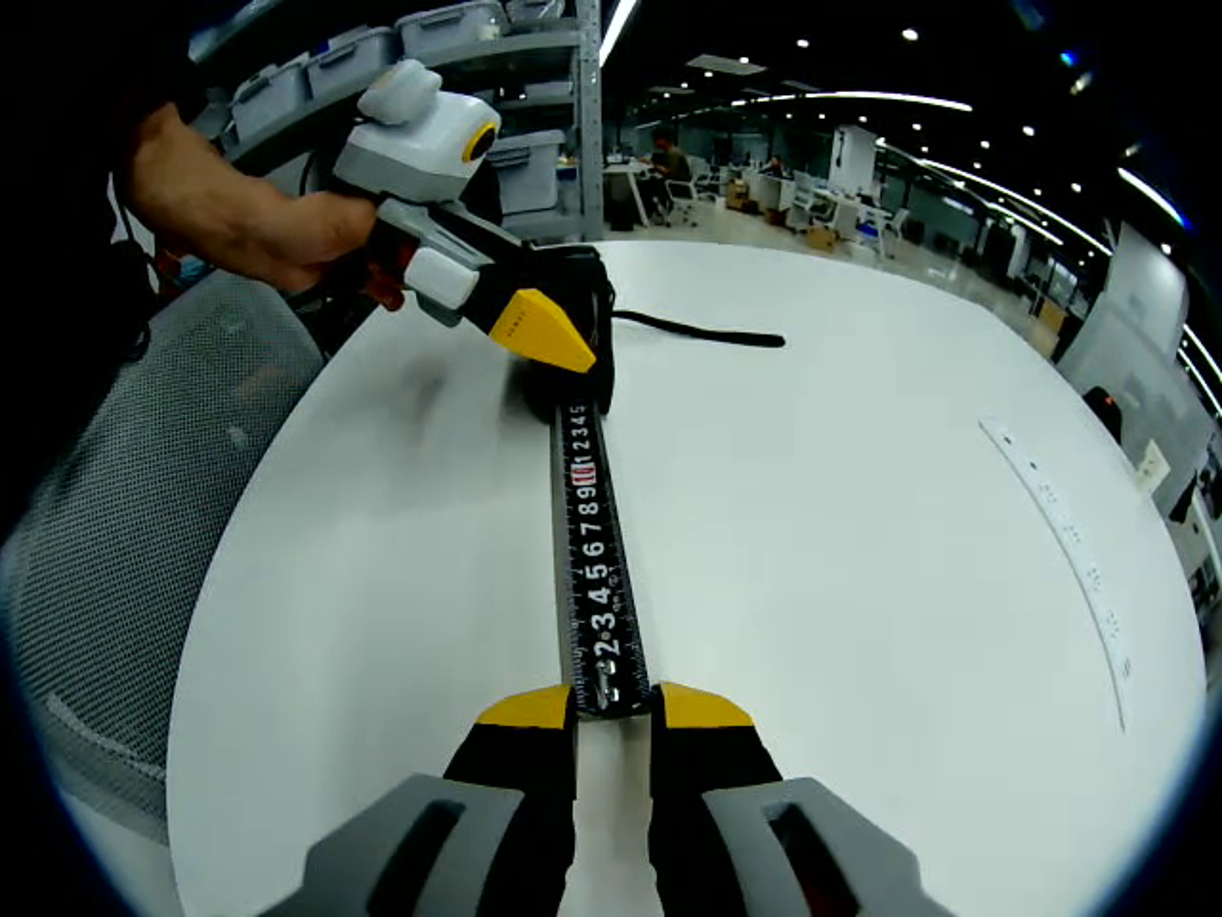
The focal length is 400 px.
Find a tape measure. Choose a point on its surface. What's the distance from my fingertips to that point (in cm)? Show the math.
Where the fingertips would meet: at (629, 672), depth ≈ 12.5 cm
Tape measure: at (608, 677), depth ≈ 11.2 cm
Forward = object depth - fingertip depth = 11.2 - 12.5 = -1.3 cm
Right of the fingertips ≈ -0.7 cm
Down from the fingertips ≈ -0.5 cm
Straight-line distance = √(forward² + right² + down²) = √((-1.3)² + (-0.7)² + (-0.5)²) = 1.6 cm
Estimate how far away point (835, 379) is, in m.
0.266
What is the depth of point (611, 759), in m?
0.111
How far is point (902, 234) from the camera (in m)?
3.339
